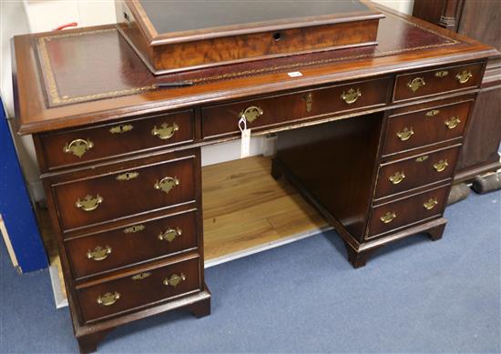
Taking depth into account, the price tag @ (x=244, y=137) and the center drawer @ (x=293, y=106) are 0.6 feet apart.
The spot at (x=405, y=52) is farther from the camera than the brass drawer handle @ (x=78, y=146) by 1.1 feet.
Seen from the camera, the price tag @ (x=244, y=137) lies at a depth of 7.0 feet.
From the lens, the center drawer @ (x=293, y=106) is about 7.1 feet away.
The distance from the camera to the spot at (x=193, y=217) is 7.4 feet.
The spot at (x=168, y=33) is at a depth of 6.9 feet.
